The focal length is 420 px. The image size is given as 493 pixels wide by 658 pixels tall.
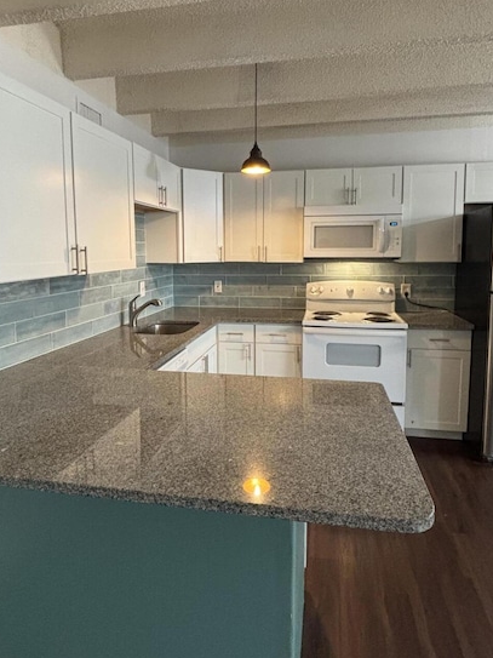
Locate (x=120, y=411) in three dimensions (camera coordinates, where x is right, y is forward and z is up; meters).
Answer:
(-0.43, 1.47, -0.27)

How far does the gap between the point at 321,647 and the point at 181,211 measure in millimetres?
2719

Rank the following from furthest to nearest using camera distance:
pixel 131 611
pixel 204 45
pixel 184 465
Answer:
pixel 204 45 > pixel 131 611 > pixel 184 465

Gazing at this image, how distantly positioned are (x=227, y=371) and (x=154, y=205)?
4.89ft

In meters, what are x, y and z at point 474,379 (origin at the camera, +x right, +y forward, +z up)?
(1.67, 3.17, -0.35)

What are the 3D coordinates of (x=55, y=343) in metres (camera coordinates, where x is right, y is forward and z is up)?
(-1.03, 2.28, -0.06)

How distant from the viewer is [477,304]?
3.04 meters

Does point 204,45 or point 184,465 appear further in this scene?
point 204,45

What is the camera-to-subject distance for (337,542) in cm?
226

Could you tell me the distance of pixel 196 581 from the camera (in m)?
1.30

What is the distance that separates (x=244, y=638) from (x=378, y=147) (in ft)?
11.4

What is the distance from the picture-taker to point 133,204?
2.42 m

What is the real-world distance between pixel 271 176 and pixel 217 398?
7.80ft

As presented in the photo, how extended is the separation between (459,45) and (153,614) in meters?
2.87

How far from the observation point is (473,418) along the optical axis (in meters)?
3.20

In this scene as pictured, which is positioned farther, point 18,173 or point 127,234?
point 127,234

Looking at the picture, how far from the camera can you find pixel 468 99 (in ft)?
9.11

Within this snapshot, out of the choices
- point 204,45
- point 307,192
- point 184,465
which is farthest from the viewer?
point 307,192

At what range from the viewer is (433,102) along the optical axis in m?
2.80

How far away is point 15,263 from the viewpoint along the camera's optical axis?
1482 millimetres

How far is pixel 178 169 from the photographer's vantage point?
3.14 metres

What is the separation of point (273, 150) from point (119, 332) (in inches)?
82.6

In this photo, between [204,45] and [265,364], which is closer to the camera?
[204,45]
